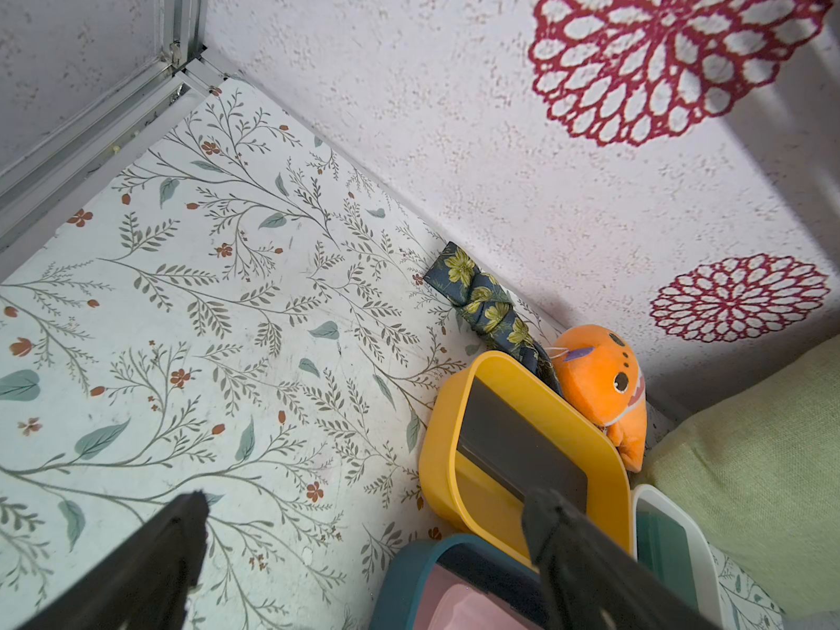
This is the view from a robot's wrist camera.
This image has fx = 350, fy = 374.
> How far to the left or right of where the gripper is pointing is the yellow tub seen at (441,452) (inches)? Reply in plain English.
It comes to 2.2 in to the right.
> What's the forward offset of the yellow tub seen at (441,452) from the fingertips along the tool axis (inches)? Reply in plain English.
That'd be 6.2 in.
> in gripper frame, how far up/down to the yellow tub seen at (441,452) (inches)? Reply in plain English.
Move 5.9 in down.
